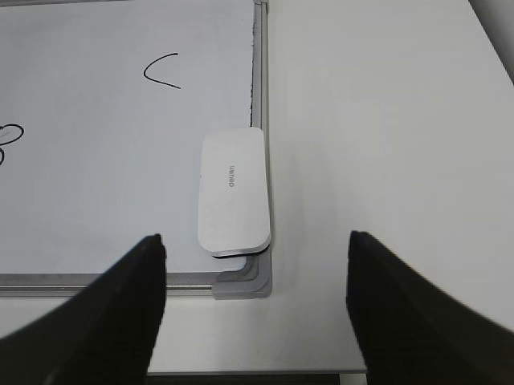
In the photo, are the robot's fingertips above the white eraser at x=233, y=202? No.
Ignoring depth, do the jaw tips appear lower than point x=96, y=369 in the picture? No.
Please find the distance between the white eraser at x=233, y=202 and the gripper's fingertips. 21.0 cm.
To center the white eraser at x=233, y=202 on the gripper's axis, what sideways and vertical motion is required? 1.5 cm left, 8.2 cm down.
